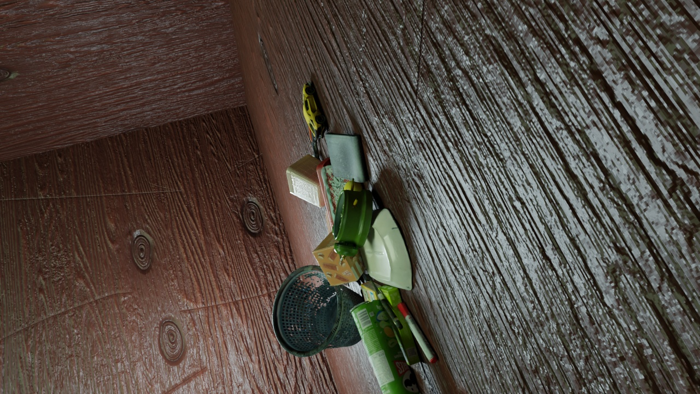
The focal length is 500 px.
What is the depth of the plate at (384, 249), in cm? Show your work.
Edges: (379, 209), (400, 288)
Actual span across the view ≈ 16.5 cm
Span in pixels = sqrt((400 - 379)^2 + (288 - 209)^2) = 82 px
Distance from the camera = focal length * actual span / span in pixels = 500 * 16.5 / 82 = 100.6 cm
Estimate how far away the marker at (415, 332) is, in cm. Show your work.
Edges: (399, 303), (435, 362)
Actual span across the view ≈ 13.1 cm
Span in pixels = sqrt((435 - 399)^2 + (362 - 303)^2) = 69 px
Distance from the camera = focal length * actual span / span in pixels = 500 * 13.1 / 69 = 94.9 cm
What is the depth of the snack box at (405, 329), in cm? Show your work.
Edges: (386, 284), (417, 363)
Actual span across the view ≈ 17.5 cm
Span in pixels = sqrt((417 - 386)^2 + (363 - 284)^2) = 85 px
Distance from the camera = focal length * actual span / span in pixels = 500 * 17.5 / 85 = 102.9 cm
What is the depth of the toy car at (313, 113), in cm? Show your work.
Edges: (304, 84), (321, 136)
Actual span across the view ≈ 13.8 cm
Span in pixels = sqrt((321 - 304)^2 + (136 - 84)^2) = 55 px
Distance from the camera = focal length * actual span / span in pixels = 500 * 13.8 / 55 = 125.5 cm
